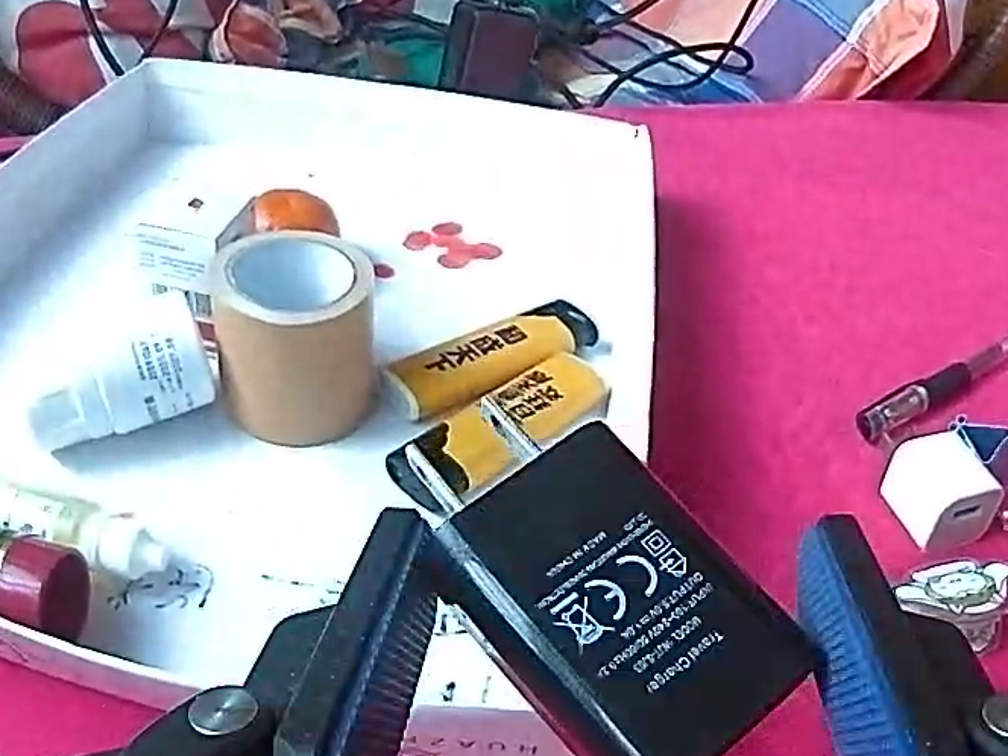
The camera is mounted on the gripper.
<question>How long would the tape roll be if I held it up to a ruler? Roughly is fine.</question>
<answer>7 centimeters</answer>
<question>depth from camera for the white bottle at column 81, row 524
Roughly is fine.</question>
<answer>21 centimeters</answer>
